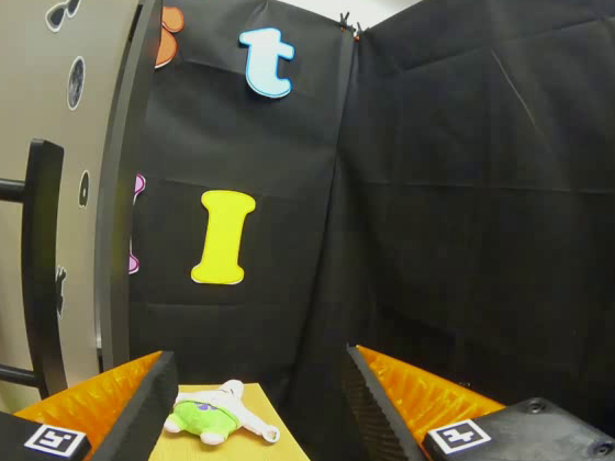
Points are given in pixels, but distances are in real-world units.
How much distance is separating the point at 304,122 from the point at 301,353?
905mm

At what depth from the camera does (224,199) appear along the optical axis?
97.5 centimetres

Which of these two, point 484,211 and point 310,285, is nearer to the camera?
point 484,211

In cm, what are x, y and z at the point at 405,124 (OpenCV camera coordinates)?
(28.1, -32.4, 91.5)

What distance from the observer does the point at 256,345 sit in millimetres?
1116

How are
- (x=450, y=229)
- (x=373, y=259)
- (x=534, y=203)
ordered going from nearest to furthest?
(x=534, y=203)
(x=450, y=229)
(x=373, y=259)

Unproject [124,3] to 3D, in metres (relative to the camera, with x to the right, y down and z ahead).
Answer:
(-0.196, -0.285, 0.276)

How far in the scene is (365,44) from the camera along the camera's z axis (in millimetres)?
1088

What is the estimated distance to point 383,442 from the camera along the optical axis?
9.2 cm

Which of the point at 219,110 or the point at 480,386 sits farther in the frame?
the point at 219,110

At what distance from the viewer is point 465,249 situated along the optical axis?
2.392 feet

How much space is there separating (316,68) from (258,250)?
0.720 meters

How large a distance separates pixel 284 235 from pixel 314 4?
0.988 metres

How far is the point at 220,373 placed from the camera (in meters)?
1.050

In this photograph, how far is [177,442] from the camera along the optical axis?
0.561m

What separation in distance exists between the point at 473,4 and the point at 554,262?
0.718 m

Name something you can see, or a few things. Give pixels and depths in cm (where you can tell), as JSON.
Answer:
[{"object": "grey cabinet door", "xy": [12, 156]}, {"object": "small green-and-white plush toy", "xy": [215, 416], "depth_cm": 58.8}]

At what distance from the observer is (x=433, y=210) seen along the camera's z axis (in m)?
0.822
